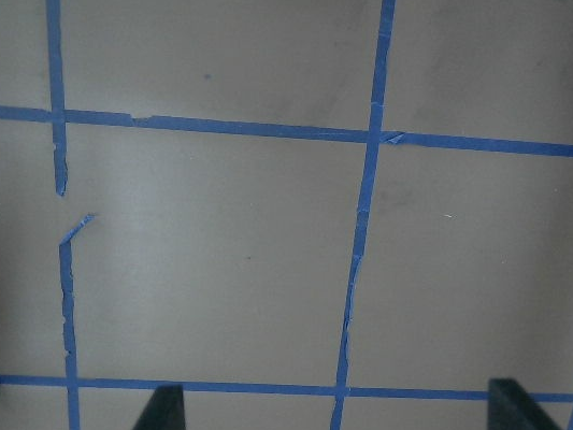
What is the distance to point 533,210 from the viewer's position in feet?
1.372

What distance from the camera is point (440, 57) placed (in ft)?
1.234

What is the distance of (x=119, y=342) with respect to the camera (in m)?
0.442

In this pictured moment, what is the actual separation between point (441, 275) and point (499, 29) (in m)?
0.204

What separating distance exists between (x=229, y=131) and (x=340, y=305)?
0.586 feet

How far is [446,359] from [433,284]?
0.262 ft

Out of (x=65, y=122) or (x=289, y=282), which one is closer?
(x=65, y=122)

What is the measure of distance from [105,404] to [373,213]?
0.299 metres

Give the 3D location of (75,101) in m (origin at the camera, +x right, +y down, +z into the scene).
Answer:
(-0.158, -0.085, 0.376)

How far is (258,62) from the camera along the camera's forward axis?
0.373 metres

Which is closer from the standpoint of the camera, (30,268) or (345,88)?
(345,88)

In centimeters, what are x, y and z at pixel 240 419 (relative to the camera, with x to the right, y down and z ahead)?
(-4.4, 19.3, 47.2)

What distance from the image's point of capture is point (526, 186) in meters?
0.411

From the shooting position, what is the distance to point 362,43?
0.371 m

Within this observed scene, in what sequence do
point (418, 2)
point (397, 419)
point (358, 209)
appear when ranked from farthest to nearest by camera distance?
point (397, 419)
point (358, 209)
point (418, 2)

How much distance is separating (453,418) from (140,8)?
45.4 cm

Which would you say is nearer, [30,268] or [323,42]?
[323,42]

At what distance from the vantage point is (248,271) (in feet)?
1.395

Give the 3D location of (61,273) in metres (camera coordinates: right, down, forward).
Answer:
(-0.187, 0.049, 0.419)

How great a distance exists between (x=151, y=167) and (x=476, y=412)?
38.0 cm

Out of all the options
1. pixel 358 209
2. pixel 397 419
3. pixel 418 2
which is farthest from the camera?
pixel 397 419

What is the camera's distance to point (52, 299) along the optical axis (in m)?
0.426

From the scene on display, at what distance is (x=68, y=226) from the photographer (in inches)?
16.00
